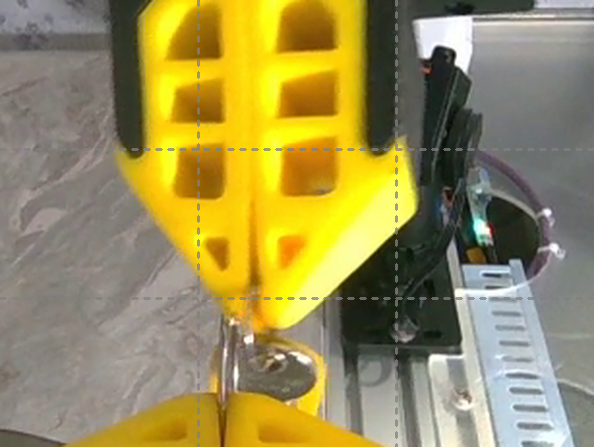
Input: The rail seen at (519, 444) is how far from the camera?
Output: That's 16.9 inches.
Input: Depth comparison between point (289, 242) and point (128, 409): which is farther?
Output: That would be point (128, 409).
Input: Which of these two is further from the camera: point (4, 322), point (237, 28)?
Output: Point (4, 322), it's more distant.
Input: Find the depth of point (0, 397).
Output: Its depth is about 17.2 inches.
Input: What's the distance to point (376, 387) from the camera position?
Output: Depth: 17.7 inches.
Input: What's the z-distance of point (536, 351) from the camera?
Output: About 18.5 inches.
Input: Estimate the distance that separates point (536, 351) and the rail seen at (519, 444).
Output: Around 2.5 inches, point to point.
